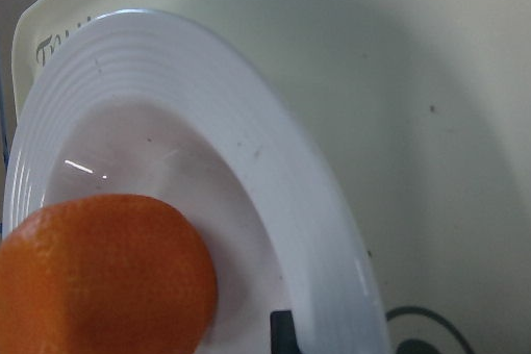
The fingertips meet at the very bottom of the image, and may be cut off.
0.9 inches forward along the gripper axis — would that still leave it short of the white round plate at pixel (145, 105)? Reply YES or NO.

NO.

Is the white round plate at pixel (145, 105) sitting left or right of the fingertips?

Left.

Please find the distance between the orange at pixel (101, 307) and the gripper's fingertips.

6.7 centimetres.

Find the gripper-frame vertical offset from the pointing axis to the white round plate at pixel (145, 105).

Up 7.9 centimetres.

